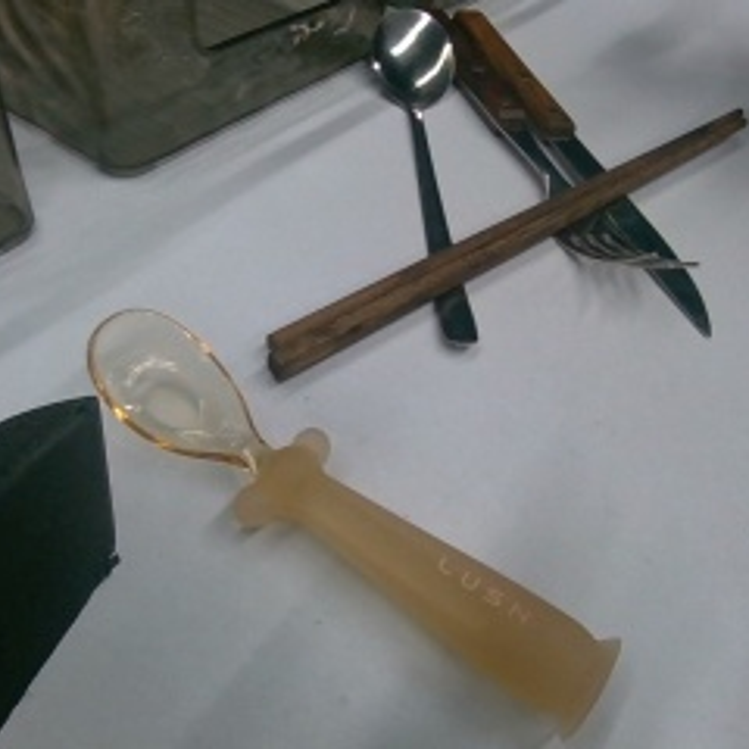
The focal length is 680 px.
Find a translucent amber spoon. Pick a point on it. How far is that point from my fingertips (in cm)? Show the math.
Where the fingertips would meet: pixel (436, 412), depth ≈ 11.2 cm
Translucent amber spoon: pixel (166, 385), depth ≈ 16.8 cm
Ahead = object depth - fingertip depth = 16.8 - 11.2 = 5.6 cm
Right of the fingertips ≈ -6.1 cm
Down from the fingertips ≈ -0.3 cm
Total distance = √(ahead² + right² + down²) = √(5.6² + (-6.1)² + (-0.3)²) = 8.3 cm
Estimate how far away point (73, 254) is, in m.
0.194
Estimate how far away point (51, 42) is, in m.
0.196
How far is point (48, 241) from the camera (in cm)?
19.6
